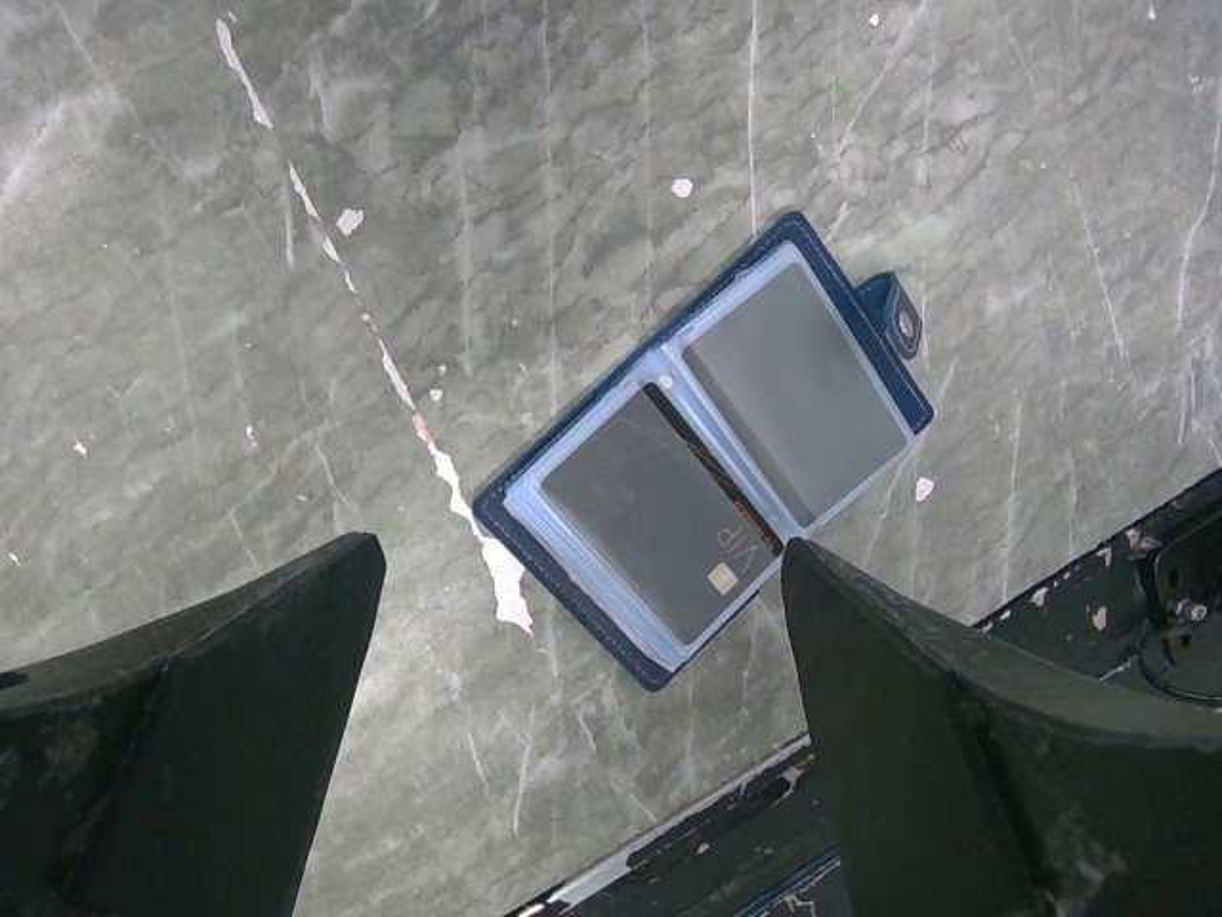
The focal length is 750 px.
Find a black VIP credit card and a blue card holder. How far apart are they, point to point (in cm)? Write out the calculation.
Black VIP credit card: pixel (655, 505), depth ≈ 26.7 cm
Blue card holder: pixel (770, 402), depth ≈ 27.3 cm
Gap in the image plane ≈ 5.6 cm
Depth gap = 27.3 − 26.7 = 0.6 cm
Total distance = √(gap in the image plane² + depth gap²) = √(5.6² + 0.6²) = 5.6 cm
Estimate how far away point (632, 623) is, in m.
0.275
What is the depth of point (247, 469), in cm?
23.6
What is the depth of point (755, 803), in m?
0.316
